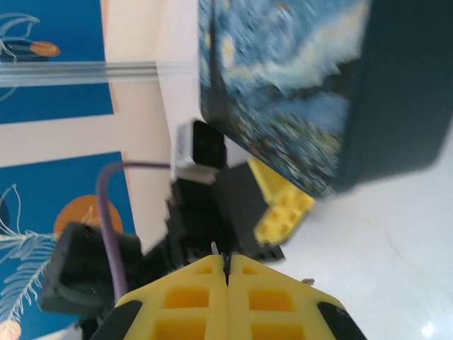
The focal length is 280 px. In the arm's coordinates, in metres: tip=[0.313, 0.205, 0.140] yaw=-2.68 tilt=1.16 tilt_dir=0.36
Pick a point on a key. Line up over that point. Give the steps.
Key: at (214, 247)
Spot straight below the gripper: right of the image
Error right in the image ~ -0.082 m
Error up in the image ~ -0.055 m
Image right, in the arm's axes = (cos(yaw), sin(yaw)) = (cos(-2.68), sin(-2.68)) = (-0.895, -0.445)
Image up, in the arm's axes = (-sin(yaw), cos(yaw)) = (0.445, -0.895)
Move = error right * image right + error up * image up = -0.082 * (-0.895, -0.445) + (-0.055) * (0.445, -0.895) = (0.049, 0.086) m
Target = tip + move = (0.313, 0.205) + (0.049, 0.086) = (0.362, 0.291) m
Distance to move = sqrt(0.049**2 + 0.086**2) = 0.099 m
Lined up before the move (within 0.02 m)? 0.099 >= 0.02, so no
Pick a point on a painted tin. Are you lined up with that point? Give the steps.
Painted tin: at (283, 86)
Spot straight below the gripper: right of the image
Error right in the image ~ -0.050 m
Error up in the image ~ 0.054 m
Image right, in the arm's axes = (cos(yaw), sin(yaw)) = (cos(-2.68), sin(-2.68)) = (-0.895, -0.445)
Image up, in the arm's axes = (-sin(yaw), cos(yaw)) = (0.445, -0.895)
Move = error right * image right + error up * image up = -0.050 * (-0.895, -0.445) + 0.054 * (0.445, -0.895) = (0.069, -0.026) m
Target = tip + move = (0.313, 0.205) + (0.069, -0.026) = (0.382, 0.179) m
Distance to move = sqrt(0.069**2 + (-0.026)**2) = 0.074 m
Lined up (within 0.02 m)? 0.074 >= 0.02, so no
